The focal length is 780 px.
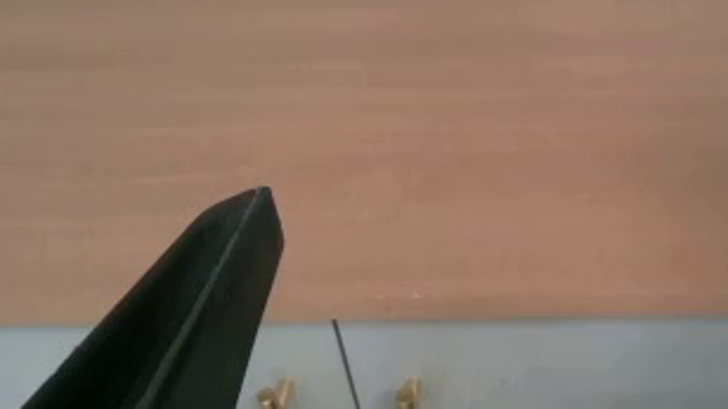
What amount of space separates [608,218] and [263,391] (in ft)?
0.754

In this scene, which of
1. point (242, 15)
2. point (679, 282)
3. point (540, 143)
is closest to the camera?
point (679, 282)

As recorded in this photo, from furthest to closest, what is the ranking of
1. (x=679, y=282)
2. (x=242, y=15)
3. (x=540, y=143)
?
(x=242, y=15), (x=540, y=143), (x=679, y=282)

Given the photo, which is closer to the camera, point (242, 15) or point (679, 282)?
point (679, 282)

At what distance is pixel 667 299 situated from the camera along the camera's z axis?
381 millimetres

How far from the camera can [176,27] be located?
0.667m

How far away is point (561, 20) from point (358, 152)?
0.226m

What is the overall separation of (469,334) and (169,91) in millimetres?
294

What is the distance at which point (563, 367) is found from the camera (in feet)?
1.450

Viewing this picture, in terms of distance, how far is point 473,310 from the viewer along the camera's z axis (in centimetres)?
39.9

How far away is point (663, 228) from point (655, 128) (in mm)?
98

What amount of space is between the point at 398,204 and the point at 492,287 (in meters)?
0.089

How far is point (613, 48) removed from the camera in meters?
0.572

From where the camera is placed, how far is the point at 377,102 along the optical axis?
0.547m

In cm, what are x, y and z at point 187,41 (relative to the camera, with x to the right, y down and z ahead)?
(-13.3, -12.6, 64.7)

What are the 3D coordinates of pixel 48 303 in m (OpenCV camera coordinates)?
(-0.163, 0.054, 0.442)

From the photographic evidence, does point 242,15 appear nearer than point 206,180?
No

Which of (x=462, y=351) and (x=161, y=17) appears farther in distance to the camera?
(x=161, y=17)

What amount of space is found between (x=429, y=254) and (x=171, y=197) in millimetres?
167

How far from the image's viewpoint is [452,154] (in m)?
0.491

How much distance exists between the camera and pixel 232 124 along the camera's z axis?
0.547 m

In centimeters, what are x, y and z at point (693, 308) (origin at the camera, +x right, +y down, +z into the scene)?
(17.3, 5.5, 38.1)

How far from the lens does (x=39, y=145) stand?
1.827 feet
